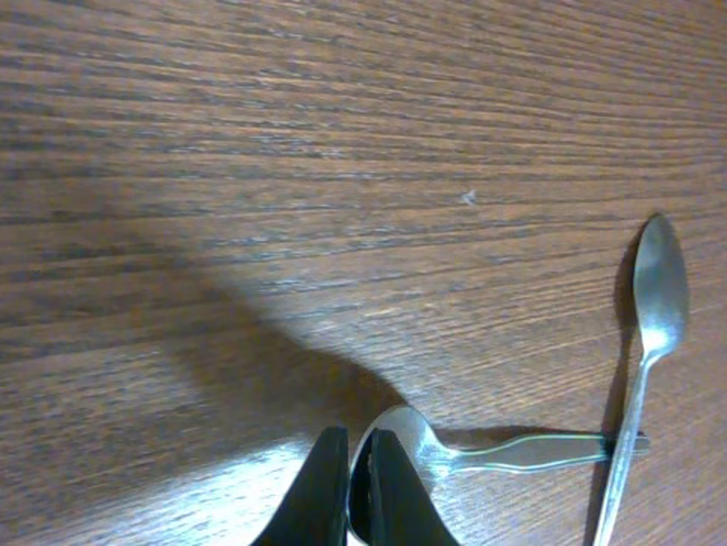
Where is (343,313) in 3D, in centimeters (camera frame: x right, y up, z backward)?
(-0.4, -0.9, -10.6)

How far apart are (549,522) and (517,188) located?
0.104 m

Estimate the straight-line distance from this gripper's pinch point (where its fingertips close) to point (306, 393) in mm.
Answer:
16

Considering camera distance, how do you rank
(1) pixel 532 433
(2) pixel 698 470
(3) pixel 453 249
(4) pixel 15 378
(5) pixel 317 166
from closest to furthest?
(4) pixel 15 378 < (5) pixel 317 166 < (3) pixel 453 249 < (1) pixel 532 433 < (2) pixel 698 470

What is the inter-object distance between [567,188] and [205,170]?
0.101 metres

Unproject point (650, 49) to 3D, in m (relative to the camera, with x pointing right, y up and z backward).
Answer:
(0.089, 0.070, -0.153)

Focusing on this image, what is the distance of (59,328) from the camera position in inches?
3.09

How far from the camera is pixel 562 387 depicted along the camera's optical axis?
14.9cm

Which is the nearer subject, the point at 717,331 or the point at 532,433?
the point at 532,433

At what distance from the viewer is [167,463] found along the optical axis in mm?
90

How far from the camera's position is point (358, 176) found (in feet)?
0.341

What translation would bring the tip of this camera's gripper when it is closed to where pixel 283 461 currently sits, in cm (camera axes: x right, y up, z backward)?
(-1.4, -0.5, -0.7)

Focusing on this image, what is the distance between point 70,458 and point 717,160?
219mm

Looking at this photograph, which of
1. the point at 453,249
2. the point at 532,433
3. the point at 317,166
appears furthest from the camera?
the point at 532,433

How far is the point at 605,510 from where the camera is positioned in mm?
168

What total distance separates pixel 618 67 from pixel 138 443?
0.523 ft

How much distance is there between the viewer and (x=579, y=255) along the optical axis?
0.146m

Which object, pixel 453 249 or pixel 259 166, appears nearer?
pixel 259 166

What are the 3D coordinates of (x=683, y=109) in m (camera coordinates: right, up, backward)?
(0.109, 0.055, -0.167)

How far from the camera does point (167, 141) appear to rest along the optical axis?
0.275 feet

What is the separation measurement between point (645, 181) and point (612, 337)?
0.052 meters

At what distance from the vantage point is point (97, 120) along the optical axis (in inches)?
3.06

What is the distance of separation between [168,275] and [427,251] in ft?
0.190

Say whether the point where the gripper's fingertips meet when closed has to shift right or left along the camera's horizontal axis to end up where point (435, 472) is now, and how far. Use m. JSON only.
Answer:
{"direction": "right", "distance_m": 0.020}

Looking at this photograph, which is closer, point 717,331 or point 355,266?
point 355,266

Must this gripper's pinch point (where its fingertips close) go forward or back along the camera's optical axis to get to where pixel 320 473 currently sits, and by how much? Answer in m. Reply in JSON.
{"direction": "back", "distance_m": 0.022}

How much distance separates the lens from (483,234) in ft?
0.409
